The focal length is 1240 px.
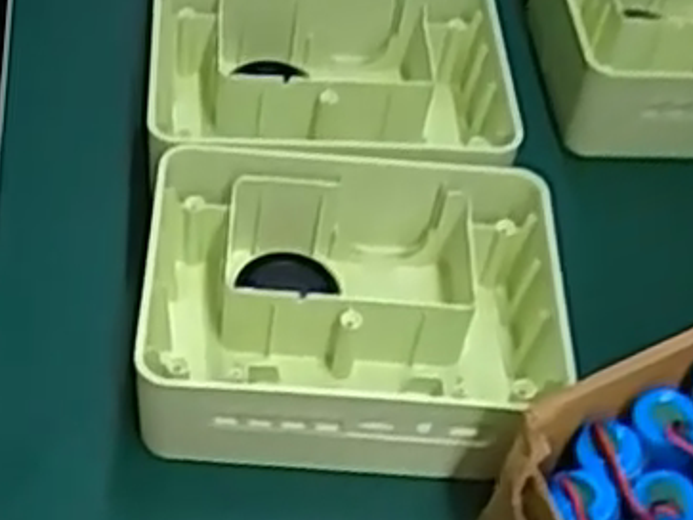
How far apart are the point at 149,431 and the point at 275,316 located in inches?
2.39

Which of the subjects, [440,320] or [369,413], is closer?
[369,413]

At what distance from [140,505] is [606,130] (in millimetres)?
243

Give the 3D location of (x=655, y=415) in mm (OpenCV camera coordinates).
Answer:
(91, 46, 373)

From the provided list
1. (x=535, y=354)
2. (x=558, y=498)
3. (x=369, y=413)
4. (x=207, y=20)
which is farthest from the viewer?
(x=207, y=20)

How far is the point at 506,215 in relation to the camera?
46.9 centimetres

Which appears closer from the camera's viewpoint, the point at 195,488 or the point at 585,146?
the point at 195,488

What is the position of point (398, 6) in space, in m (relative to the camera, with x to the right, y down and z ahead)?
(0.022, -0.107, 0.528)

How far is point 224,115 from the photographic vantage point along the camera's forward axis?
20.18 inches

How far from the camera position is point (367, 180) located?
457 mm

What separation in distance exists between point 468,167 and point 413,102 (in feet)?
0.20

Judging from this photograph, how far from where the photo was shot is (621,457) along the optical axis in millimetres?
368

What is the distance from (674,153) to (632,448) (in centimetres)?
20.4

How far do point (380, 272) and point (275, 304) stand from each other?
0.07 m

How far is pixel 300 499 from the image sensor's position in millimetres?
440

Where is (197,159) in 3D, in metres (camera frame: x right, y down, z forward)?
(-0.055, -0.037, 0.452)

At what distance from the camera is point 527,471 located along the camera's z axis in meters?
0.36

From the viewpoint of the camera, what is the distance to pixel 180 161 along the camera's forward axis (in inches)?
17.66

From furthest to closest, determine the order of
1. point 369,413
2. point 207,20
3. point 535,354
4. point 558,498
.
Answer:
point 207,20 > point 535,354 > point 369,413 > point 558,498

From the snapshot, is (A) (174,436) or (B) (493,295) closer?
(A) (174,436)

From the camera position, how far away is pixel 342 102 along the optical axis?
0.50 m

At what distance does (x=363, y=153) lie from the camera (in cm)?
45.5

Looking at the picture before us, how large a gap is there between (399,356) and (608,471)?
0.346 ft
